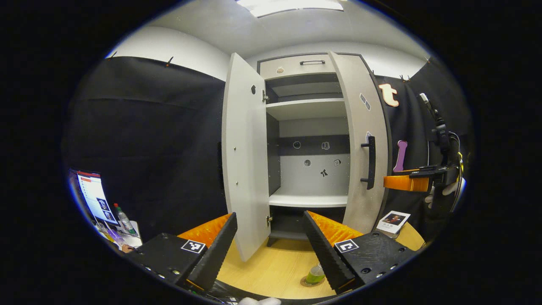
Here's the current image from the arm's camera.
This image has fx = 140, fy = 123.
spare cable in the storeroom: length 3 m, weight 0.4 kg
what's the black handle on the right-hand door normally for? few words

Pulling the door open or closed

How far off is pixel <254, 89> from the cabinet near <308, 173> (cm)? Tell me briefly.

The distance is about 54.9 cm.

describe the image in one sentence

A fisheye view shows a two-pronged orange and black gripper facing a light-coloured cabinet with open doors, with black curtains on both sides.

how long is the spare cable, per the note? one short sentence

The spare cable is 3 m long.

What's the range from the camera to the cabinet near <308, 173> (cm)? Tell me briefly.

It's 73.0 cm away.

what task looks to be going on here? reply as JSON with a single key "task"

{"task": "working at an open cabinet with a gripper, exact action unclear"}

